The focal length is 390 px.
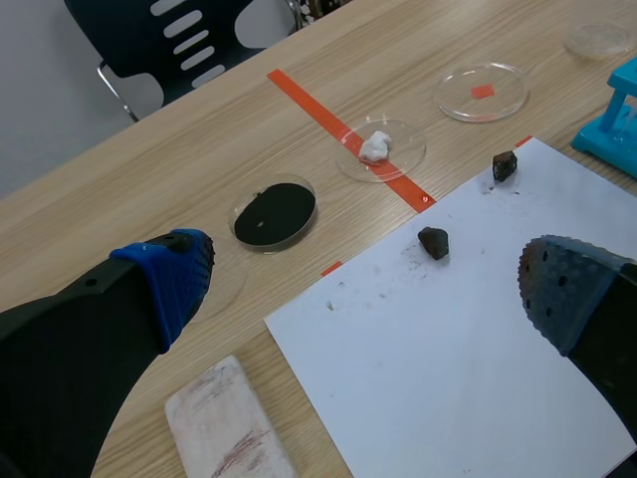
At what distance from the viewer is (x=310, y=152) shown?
0.41 meters

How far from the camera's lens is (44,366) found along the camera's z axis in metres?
0.06

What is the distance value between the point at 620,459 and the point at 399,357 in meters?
0.13

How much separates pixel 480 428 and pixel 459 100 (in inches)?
12.21

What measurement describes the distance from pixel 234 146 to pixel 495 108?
275 mm

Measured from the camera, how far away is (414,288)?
0.951 feet

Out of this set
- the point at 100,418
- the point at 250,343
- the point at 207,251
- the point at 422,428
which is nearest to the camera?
the point at 100,418

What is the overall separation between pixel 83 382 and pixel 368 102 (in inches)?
16.31

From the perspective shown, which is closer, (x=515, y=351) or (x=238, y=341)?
(x=515, y=351)

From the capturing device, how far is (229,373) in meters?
0.27

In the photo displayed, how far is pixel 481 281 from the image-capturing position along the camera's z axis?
28.1 cm

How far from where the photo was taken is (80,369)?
0.07m

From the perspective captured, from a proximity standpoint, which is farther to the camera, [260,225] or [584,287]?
[260,225]

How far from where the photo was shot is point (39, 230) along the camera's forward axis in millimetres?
439

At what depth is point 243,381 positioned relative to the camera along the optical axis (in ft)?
0.87

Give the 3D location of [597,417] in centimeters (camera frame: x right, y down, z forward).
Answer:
(15.6, 9.7, 21.9)

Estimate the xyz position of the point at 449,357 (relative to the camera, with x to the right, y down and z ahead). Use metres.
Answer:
(0.084, 0.073, 0.257)

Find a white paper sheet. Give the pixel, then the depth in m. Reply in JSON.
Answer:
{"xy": [449, 368], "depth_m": 0.252}
